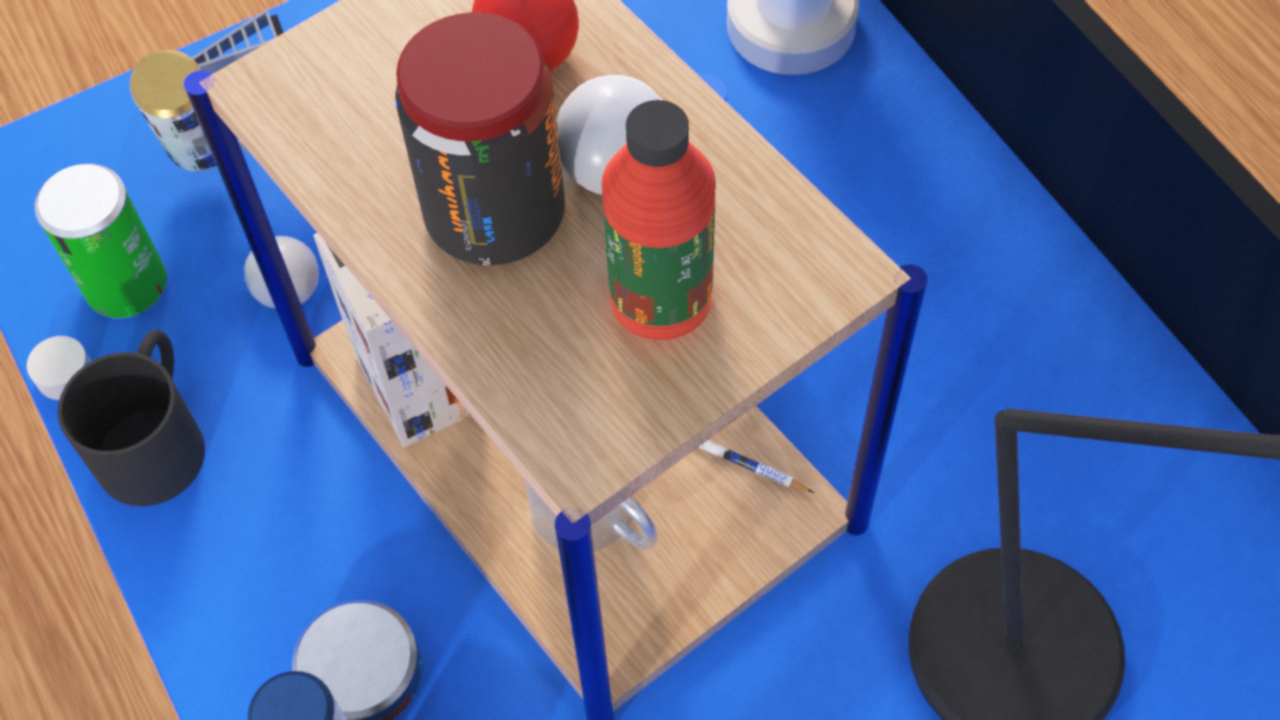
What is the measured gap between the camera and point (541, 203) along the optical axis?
2.911 ft

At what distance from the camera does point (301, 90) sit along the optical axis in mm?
986

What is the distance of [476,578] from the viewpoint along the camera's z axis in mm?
1186

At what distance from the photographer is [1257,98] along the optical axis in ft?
8.086

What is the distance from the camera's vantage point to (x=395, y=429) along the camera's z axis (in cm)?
121.3

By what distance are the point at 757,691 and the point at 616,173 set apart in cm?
47.4

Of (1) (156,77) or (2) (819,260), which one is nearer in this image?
(2) (819,260)

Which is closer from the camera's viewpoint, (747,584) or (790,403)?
(747,584)

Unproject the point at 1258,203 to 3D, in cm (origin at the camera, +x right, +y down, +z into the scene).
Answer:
(41.8, -10.6, 111.5)

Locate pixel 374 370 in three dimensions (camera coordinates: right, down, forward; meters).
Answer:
(-0.185, 0.007, 1.148)

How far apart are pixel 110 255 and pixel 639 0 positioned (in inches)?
20.17

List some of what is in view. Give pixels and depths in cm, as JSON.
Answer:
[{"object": "jar", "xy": [481, 137], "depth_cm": 82.0}]

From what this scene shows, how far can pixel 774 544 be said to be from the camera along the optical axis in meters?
1.175

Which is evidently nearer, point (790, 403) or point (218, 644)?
point (218, 644)

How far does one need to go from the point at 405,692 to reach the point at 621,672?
0.147 metres

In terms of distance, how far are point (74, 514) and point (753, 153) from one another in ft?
4.905

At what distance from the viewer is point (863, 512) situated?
1.161 m

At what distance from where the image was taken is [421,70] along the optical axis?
0.828 m
